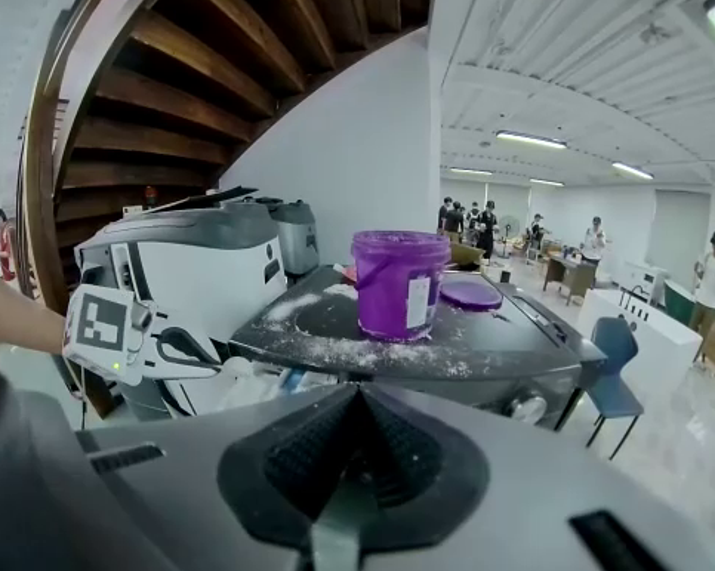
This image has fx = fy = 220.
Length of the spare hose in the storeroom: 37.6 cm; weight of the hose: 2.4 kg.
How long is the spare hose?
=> The spare hose is 37.6 cm long.
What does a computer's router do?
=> Directs data between networks
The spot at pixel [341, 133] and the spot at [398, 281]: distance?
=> approximately 157 centimetres
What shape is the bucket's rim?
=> Round
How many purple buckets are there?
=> One
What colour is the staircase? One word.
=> Brown
